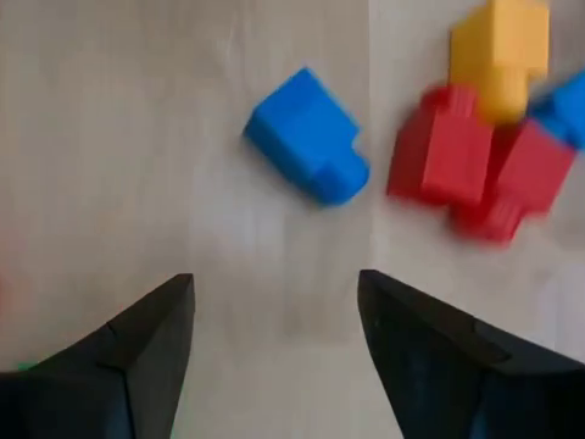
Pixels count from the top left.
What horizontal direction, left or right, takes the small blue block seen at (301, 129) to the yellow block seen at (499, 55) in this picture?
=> right
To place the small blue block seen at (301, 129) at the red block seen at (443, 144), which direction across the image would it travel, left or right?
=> right
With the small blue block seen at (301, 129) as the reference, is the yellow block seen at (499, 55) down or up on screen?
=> up
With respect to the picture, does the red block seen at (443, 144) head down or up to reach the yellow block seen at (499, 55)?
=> up
